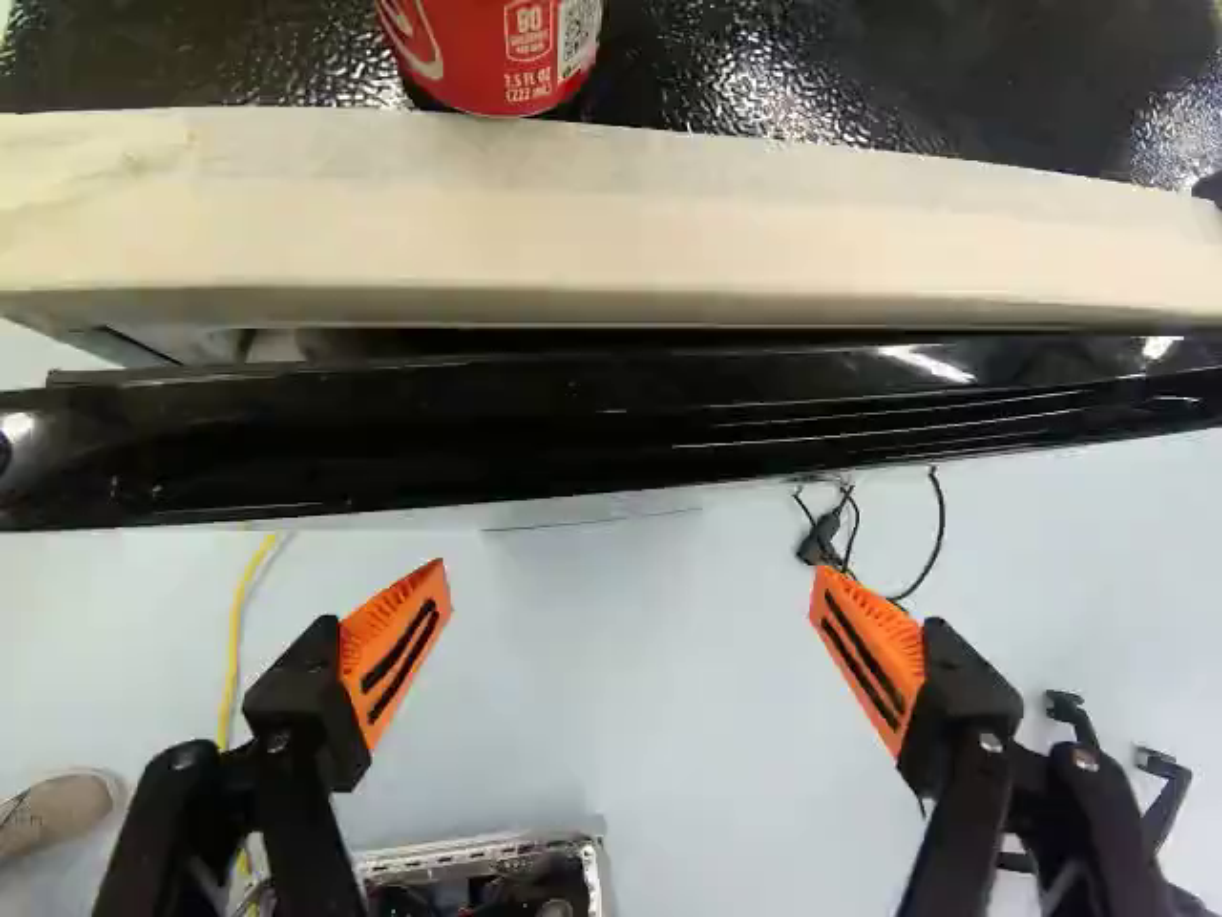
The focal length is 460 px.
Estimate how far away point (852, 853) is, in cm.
94.1
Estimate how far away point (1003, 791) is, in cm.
9.3
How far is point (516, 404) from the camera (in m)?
0.139
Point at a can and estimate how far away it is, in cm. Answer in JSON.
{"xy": [503, 58], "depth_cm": 11.5}
